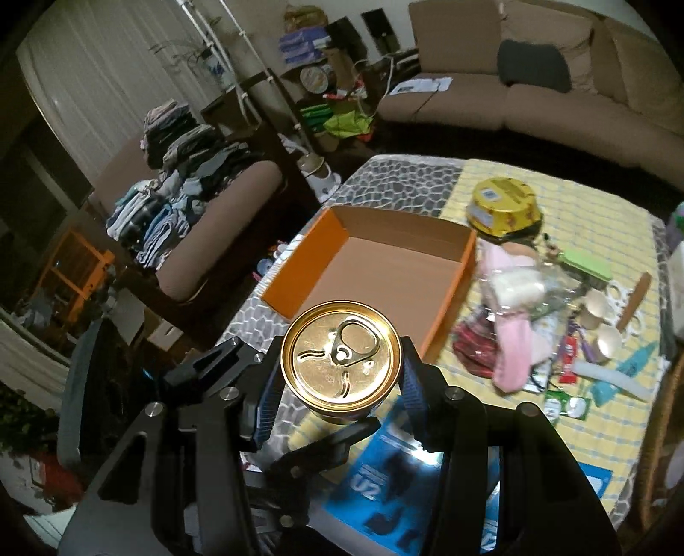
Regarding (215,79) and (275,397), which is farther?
(215,79)

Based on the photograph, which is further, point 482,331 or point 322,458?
point 482,331

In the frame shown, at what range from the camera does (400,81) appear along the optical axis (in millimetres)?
1145

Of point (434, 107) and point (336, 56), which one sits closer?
point (434, 107)

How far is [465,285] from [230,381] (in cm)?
34.6

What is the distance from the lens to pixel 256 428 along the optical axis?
0.07m

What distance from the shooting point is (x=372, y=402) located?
0.10 meters

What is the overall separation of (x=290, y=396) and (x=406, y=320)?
9.47 inches

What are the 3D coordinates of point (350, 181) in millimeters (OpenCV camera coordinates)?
(30, -275, 731)

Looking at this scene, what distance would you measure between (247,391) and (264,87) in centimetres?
182.5

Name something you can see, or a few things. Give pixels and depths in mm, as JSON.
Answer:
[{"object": "box", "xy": [385, 265], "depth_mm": 508}, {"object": "can", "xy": [341, 357], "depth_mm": 110}]

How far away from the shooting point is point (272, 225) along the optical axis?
1141mm

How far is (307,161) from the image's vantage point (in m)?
1.36

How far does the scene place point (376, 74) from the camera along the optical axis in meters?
1.01

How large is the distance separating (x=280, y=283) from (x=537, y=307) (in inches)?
16.75

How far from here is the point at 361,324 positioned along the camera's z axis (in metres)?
0.12

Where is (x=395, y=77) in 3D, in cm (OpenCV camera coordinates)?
(29.6, -107.3, 110.9)

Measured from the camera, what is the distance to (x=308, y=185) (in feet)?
4.05
